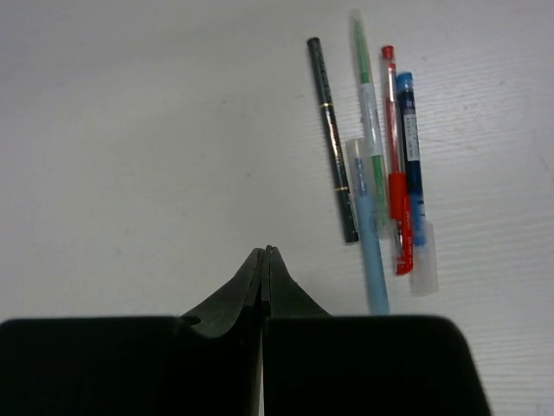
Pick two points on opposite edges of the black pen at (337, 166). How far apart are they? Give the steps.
True size ≈ 14.2 cm
Opposite edges: (313, 38), (352, 242)
Size in pixels = √((352 - 313)² + (242 - 38)²) = 208 px
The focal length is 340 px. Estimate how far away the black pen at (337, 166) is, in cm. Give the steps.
Distance from the camera = focal length × true size / size in pixels = 340 × 14.2 / 208 = 23.2 cm
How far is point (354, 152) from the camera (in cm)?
22.6
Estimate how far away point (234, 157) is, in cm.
25.2
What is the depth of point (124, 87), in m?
0.28
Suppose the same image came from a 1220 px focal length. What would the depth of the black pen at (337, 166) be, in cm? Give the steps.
Distance from the camera = focal length × true size / size in pixels = 1220 × 14.2 / 208 = 83.3 cm
